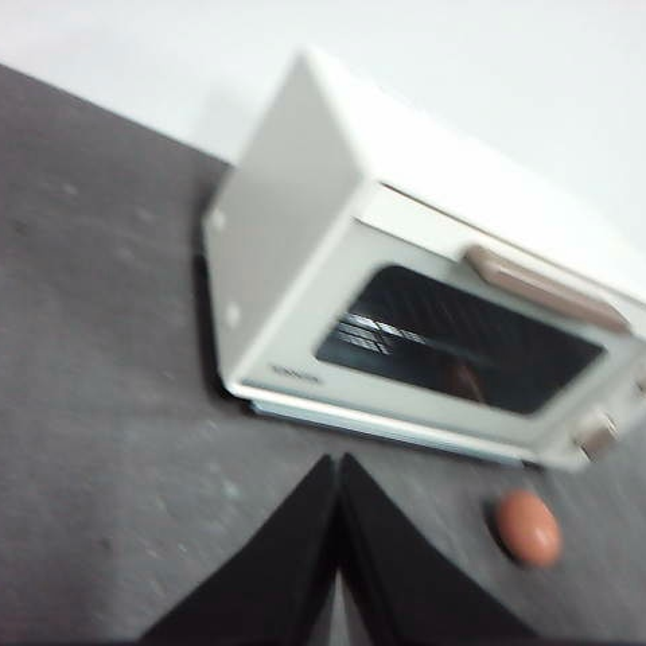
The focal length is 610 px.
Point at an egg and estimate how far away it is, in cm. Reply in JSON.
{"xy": [526, 525], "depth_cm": 47.5}
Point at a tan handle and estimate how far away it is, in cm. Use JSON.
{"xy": [497, 269], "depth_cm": 34.5}
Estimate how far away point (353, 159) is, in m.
0.333
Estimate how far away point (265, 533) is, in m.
0.090
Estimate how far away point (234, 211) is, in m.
0.479
